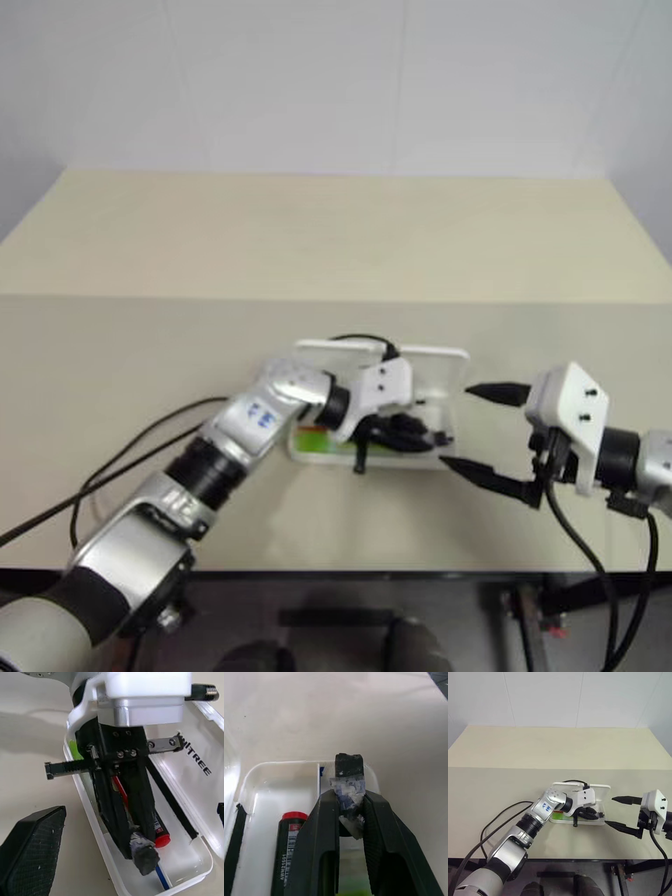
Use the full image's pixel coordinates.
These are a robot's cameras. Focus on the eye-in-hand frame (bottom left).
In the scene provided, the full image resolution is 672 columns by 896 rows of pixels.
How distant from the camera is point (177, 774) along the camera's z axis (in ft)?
0.82

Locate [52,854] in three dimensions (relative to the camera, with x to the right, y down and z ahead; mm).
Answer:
(-22, 26, 85)

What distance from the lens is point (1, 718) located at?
0.956 ft

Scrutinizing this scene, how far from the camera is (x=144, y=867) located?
14.1 centimetres

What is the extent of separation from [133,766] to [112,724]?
0.176 ft

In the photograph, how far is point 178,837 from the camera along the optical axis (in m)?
0.22

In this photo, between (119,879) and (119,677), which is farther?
(119,879)

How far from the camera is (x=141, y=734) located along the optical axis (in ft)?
0.53

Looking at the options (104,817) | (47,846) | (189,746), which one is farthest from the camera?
(189,746)

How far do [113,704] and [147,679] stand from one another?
18mm

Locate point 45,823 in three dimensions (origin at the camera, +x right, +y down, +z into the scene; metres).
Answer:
(-0.023, 0.014, 0.081)

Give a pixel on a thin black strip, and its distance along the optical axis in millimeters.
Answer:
(170, 801), 226 millimeters

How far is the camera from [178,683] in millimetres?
102

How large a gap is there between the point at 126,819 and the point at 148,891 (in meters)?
0.07

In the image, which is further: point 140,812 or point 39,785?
point 39,785

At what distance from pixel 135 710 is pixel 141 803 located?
7.6 centimetres

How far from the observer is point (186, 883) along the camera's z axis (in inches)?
7.23

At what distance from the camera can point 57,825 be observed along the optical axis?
3.70 inches
